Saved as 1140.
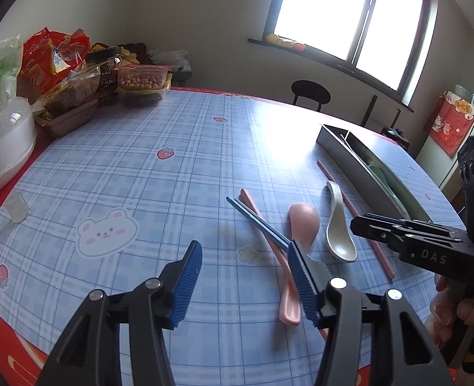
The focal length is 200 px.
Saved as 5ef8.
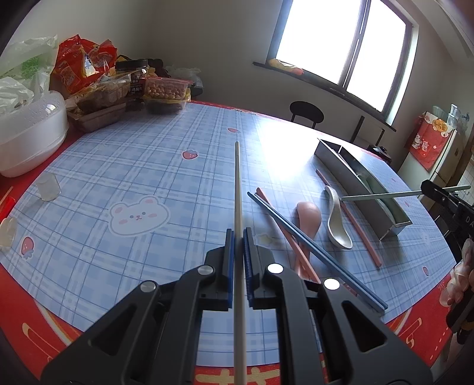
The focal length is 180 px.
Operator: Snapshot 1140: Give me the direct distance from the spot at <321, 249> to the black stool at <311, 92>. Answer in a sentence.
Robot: The straight-line distance between the spot at <321, 249> and the black stool at <311, 92> is 111.6 cm.
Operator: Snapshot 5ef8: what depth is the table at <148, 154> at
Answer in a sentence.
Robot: The picture puts the table at <148, 154> at a depth of 25.6 cm.
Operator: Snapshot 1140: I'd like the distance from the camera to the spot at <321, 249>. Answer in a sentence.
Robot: The distance between the lens and the spot at <321, 249> is 19.0 cm.
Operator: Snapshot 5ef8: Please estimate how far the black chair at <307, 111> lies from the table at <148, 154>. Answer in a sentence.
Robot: A string stretched from the black chair at <307, 111> to the table at <148, 154> would measure 112.7 cm.
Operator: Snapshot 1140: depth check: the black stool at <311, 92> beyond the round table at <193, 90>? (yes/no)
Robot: yes
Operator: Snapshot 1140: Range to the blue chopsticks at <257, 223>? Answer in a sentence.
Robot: Judging by eye, the blue chopsticks at <257, 223> are 18.1 cm from the camera.
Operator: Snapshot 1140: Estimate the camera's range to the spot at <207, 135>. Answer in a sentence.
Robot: The distance between the lens and the spot at <207, 135> is 31.7 cm.
